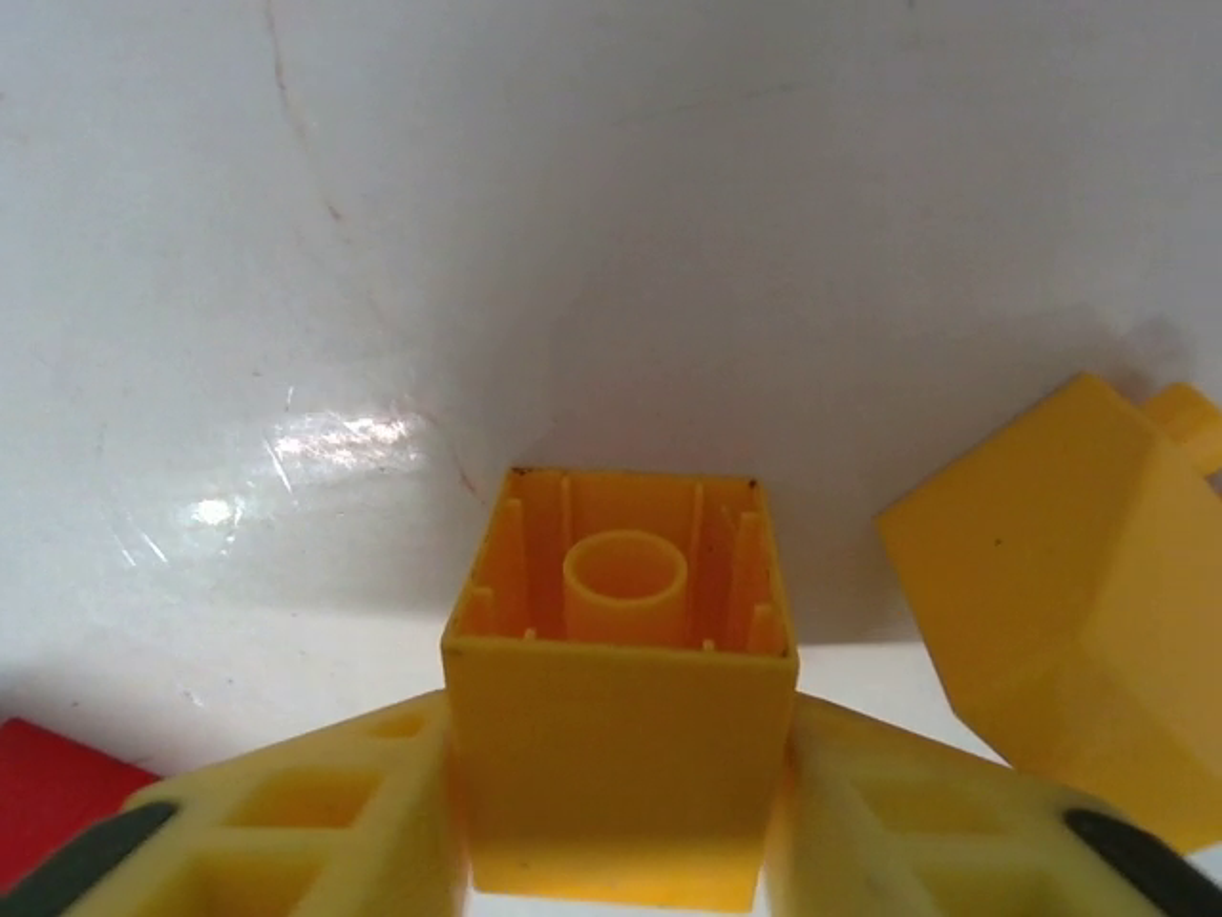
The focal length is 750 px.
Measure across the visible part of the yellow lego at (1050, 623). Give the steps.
Physical size ≈ 3.9 cm
Endpoints: (1050, 396), (1050, 776)
Size in the image = 776 - 396 = 380 px
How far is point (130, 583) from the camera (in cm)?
10.7
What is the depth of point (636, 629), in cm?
7.6
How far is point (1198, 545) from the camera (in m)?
0.07
